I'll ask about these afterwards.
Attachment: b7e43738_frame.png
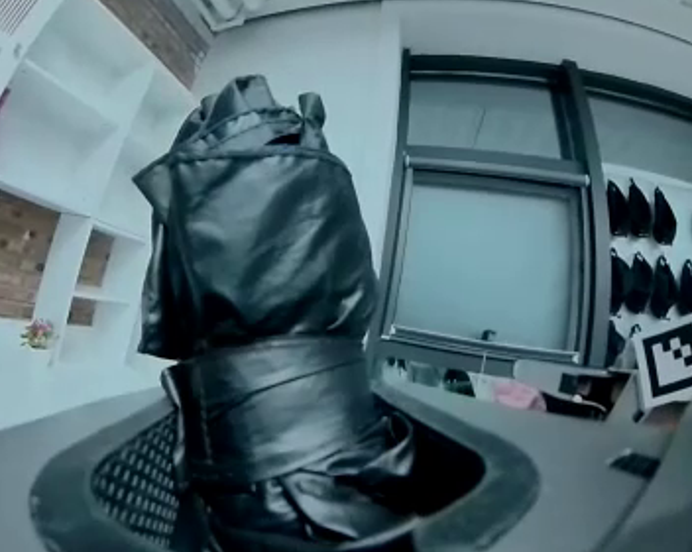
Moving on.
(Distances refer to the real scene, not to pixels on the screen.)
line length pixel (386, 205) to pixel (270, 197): 109.3 centimetres.
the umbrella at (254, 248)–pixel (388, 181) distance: 112.8 centimetres.
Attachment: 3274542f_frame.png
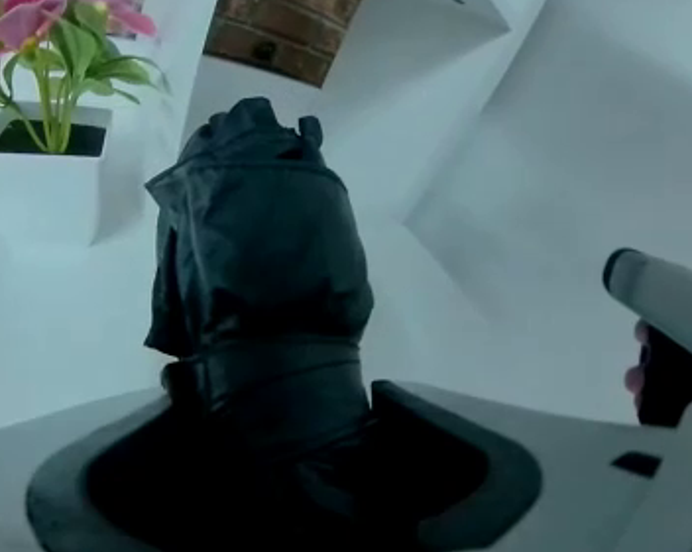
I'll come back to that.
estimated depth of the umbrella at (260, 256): 8.5 centimetres.
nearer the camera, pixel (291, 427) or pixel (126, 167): Pixel (291, 427).
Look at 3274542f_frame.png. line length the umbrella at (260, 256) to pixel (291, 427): 5.1 centimetres.
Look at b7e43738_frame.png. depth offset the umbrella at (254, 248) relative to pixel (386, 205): -105.0 centimetres.
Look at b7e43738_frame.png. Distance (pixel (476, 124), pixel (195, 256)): 189.7 centimetres.
